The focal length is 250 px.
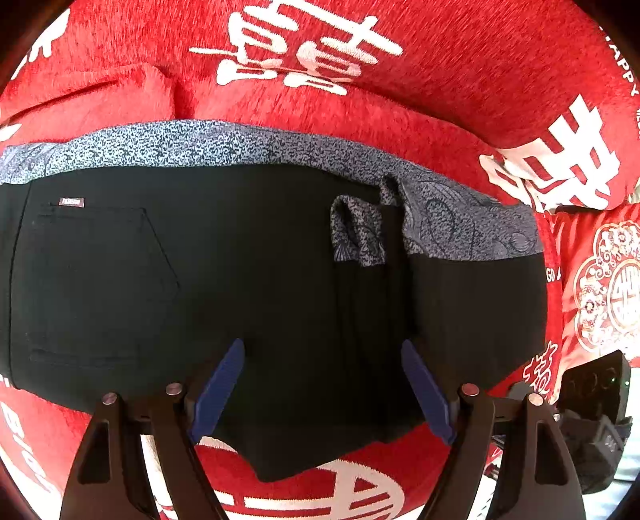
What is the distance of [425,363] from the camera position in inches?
3.76

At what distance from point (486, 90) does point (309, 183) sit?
0.675 feet

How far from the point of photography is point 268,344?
14.5 cm

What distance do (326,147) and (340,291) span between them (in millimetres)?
104

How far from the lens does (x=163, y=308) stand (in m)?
0.132

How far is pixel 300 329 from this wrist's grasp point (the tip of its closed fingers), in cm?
2.4

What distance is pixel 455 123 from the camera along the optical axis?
0.218 m

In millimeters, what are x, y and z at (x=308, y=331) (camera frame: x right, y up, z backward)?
(-9, -37, -151)

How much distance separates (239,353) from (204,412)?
4.7 centimetres

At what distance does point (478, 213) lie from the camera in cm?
18.2

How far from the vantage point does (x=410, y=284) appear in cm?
15.4

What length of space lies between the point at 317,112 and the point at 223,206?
5.16 inches

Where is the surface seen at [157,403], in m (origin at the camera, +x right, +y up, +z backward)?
(-0.059, -0.047, -0.065)

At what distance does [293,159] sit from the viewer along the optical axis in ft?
0.519

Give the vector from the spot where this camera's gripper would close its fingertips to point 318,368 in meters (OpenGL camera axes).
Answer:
(-0.002, -0.025, -0.017)

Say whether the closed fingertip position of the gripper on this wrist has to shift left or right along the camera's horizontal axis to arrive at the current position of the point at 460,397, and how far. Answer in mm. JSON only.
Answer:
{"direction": "right", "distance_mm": 51}

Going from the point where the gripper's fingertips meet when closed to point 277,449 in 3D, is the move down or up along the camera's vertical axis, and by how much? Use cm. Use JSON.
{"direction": "down", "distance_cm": 8.1}

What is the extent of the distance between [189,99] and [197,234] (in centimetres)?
15.6

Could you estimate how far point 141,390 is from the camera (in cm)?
12.0

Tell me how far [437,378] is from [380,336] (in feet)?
0.223

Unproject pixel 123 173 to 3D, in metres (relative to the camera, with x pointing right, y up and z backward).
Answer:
(-0.142, 0.071, -0.123)

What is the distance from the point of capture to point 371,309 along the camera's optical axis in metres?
0.155
